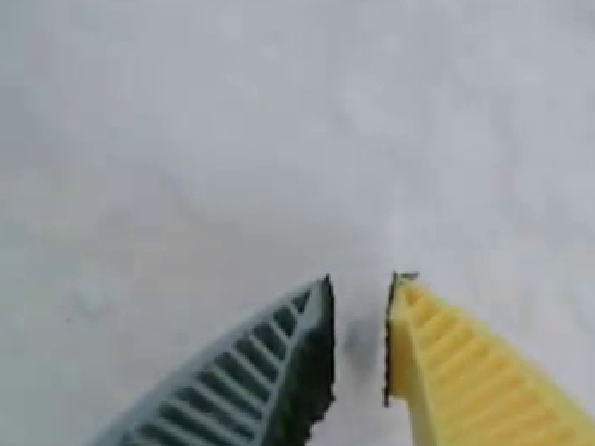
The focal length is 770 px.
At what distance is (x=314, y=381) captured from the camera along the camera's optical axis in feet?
0.373

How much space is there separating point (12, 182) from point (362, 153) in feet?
0.225

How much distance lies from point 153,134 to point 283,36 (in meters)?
0.031

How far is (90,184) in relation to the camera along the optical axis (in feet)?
0.495

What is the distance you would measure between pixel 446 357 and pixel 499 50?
0.052 m

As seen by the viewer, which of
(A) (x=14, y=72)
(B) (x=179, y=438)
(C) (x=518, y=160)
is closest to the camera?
(B) (x=179, y=438)

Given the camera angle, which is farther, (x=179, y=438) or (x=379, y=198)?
(x=379, y=198)

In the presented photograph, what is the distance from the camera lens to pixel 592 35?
0.121m

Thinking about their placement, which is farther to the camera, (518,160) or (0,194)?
(0,194)

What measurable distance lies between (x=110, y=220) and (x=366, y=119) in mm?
53

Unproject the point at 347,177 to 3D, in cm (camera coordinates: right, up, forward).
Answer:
(0.9, 0.8, 13.7)

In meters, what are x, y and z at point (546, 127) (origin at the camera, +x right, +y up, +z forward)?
(0.042, 0.016, 0.126)

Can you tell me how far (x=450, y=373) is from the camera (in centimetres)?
10.6

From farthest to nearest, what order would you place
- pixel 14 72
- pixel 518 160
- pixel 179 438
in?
1. pixel 14 72
2. pixel 518 160
3. pixel 179 438

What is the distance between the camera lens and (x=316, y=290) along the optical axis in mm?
123

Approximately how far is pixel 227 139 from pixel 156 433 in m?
0.060

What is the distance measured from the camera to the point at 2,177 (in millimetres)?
156

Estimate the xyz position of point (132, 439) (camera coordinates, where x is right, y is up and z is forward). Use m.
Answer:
(-0.019, -0.025, 0.095)

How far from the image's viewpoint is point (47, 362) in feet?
0.529

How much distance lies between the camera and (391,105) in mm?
132

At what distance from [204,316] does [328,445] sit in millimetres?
33

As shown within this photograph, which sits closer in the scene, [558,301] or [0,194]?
[558,301]

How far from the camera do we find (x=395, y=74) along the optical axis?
13.1 cm
